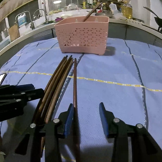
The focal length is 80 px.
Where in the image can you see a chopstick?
(92,11)

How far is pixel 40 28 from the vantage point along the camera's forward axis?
0.506m

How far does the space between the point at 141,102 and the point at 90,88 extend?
106 mm

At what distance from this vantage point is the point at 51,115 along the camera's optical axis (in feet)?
0.405

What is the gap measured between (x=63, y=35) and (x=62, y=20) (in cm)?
8.4

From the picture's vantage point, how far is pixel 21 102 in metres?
0.073

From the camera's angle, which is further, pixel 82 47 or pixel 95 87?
pixel 82 47

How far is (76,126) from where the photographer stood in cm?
10.9

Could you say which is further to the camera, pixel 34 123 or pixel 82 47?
pixel 82 47

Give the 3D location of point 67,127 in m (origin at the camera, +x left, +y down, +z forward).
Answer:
(0.015, 0.049, 0.074)

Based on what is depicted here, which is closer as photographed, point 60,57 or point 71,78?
point 71,78

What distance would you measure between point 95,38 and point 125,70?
11.8 cm

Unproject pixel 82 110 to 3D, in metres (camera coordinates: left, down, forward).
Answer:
(-0.002, 0.048, 0.127)

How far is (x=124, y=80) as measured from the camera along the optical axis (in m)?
0.156

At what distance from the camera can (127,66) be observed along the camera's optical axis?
0.182 m

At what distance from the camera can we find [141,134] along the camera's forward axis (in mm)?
45

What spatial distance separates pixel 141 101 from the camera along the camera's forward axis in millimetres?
116

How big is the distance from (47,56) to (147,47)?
1.582ft
